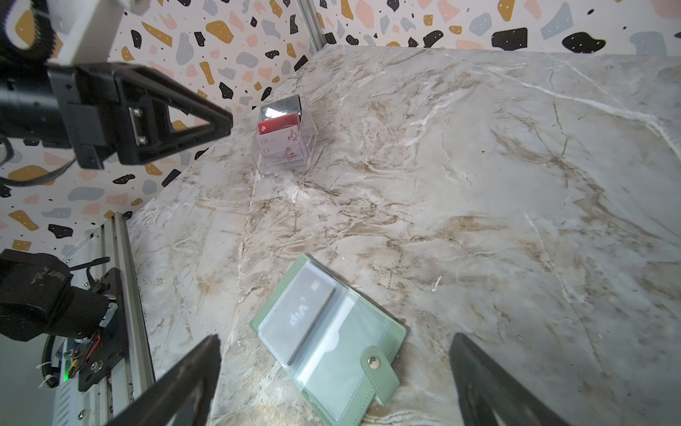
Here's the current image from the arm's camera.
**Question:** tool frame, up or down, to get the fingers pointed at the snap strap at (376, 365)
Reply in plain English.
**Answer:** To aim directly at the snap strap at (376, 365), the end effector must shift, in its own frame, down.

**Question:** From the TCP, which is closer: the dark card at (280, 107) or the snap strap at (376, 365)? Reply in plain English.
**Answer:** Comparing the dark card at (280, 107) with the snap strap at (376, 365), the fingertips are nearer to the snap strap.

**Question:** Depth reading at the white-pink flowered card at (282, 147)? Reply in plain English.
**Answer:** The range from the camera to the white-pink flowered card at (282, 147) is 43.4 cm.

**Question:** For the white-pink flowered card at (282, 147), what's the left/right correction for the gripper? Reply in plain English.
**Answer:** The sideways correction needed to align the end effector with the white-pink flowered card at (282, 147) is 9.2 cm to the left.

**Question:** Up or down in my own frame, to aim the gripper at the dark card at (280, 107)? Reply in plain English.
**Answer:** For pointing at the dark card at (280, 107), the required vertical shift in the gripper frame is up.

